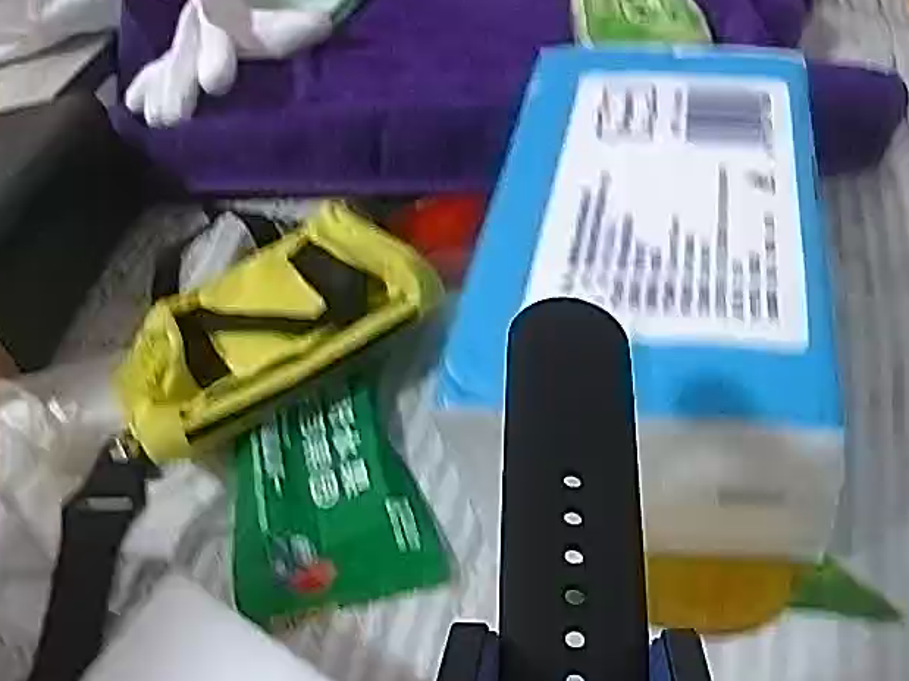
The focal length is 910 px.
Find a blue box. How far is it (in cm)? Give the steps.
Location: (674, 248)
Endpoints: (460, 298), (836, 307)
Span in the image = √((836 − 460)² + (307 − 298)²) = 376 px
True span ≈ 8.7 cm
Distance from the camera = focal length × true span ÷ span in the image = 910 × 8.7 ÷ 376 = 21.1 cm
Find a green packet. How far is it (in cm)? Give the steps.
Location: (329, 512)
Endpoints: (231, 547), (415, 480)
Span in the image = √((415 − 231)² + (547 − 480)²) = 196 px
True span ≈ 5.4 cm
Distance from the camera = focal length × true span ÷ span in the image = 910 × 5.4 ÷ 196 = 25.1 cm
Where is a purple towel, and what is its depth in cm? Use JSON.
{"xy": [469, 43], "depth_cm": 40.8}
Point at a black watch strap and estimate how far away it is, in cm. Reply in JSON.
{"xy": [569, 424], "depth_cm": 13.8}
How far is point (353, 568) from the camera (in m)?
0.23
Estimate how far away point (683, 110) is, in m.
0.25
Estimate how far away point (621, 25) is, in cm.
36.0
